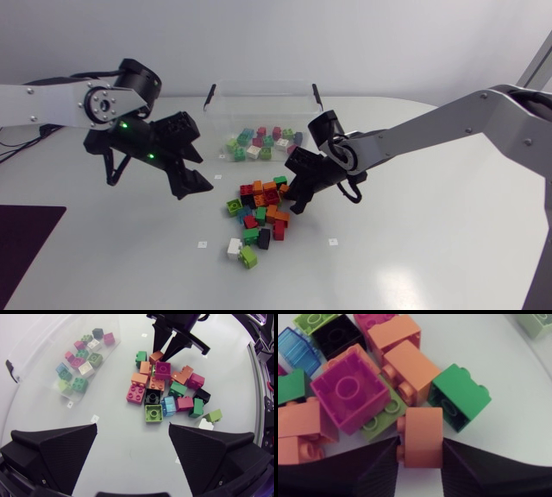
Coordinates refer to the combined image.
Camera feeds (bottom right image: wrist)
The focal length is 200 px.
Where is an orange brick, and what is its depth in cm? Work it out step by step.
Location: (422, 431)
Endpoints: (419, 407), (419, 467)
Size in the image = 467 - 407 = 60 px
Physical size ≈ 3.1 cm
Depth = focal length * physical size / size in the image = 200 * 3.1 / 60 = 10.3 cm
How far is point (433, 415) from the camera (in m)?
0.103
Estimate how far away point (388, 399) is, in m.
0.105
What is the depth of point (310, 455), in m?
0.099
